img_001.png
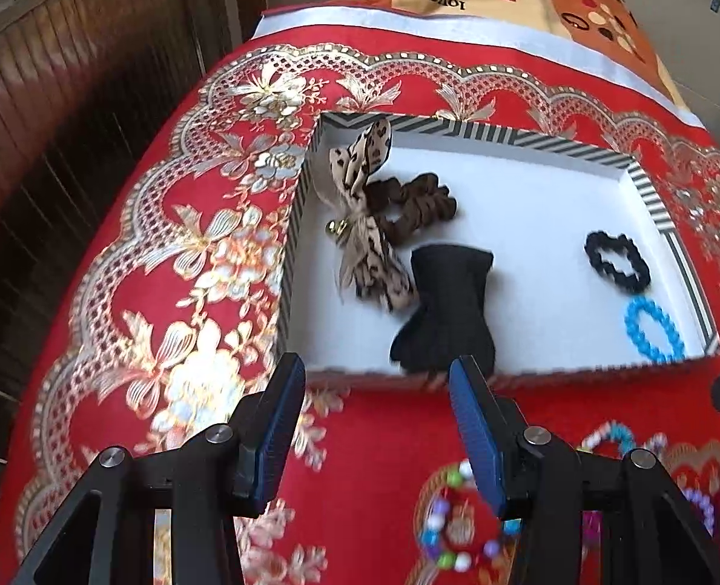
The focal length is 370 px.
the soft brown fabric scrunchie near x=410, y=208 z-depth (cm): 25.8
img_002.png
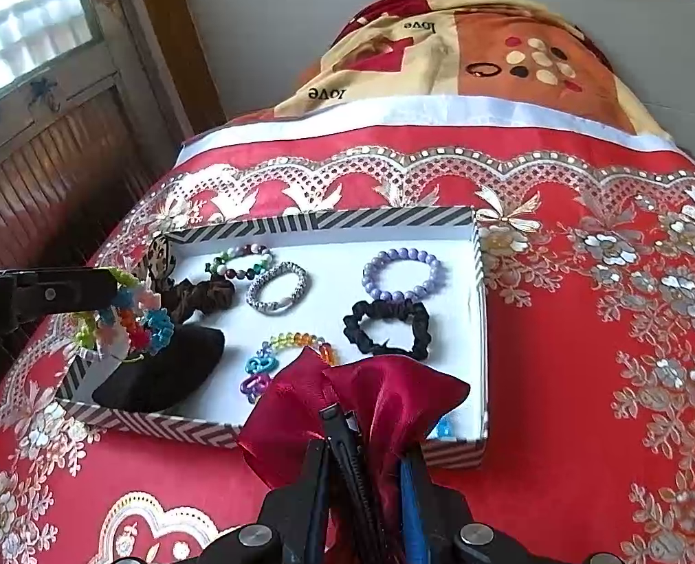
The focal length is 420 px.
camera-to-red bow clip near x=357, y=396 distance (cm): 11.8
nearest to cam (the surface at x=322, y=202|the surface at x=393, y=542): surface at x=393, y=542
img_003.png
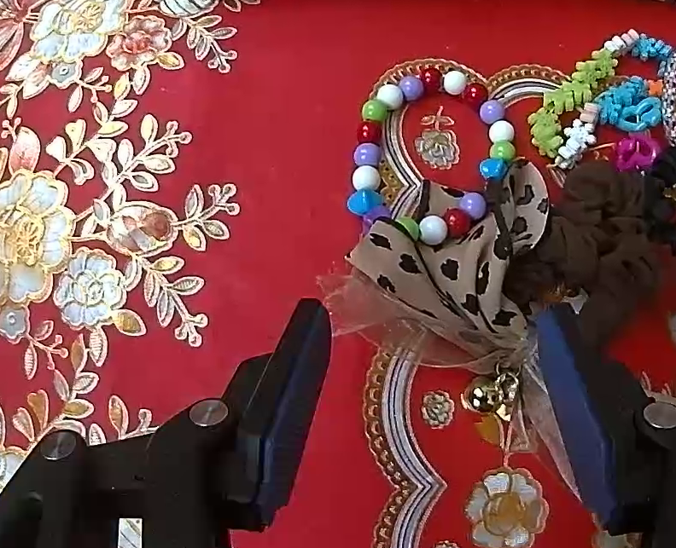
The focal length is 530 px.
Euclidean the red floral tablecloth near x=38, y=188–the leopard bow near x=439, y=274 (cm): 15.4
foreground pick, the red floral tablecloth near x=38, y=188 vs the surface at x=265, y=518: surface at x=265, y=518
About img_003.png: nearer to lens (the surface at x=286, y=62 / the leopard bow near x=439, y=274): leopard bow near x=439, y=274
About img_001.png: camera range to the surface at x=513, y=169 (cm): 31.7
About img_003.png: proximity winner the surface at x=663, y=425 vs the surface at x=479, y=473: surface at x=663, y=425
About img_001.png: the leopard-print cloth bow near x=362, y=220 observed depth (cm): 25.4
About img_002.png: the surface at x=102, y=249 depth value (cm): 54.9
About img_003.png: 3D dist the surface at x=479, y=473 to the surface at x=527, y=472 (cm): 1.7
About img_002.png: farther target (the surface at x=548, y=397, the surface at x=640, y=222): surface at x=640, y=222
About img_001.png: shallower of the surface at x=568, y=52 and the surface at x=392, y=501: surface at x=392, y=501
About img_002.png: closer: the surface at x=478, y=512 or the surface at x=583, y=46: surface at x=478, y=512
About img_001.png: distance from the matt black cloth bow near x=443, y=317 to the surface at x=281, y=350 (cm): 8.5
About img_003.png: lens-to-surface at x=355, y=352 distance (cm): 17.1
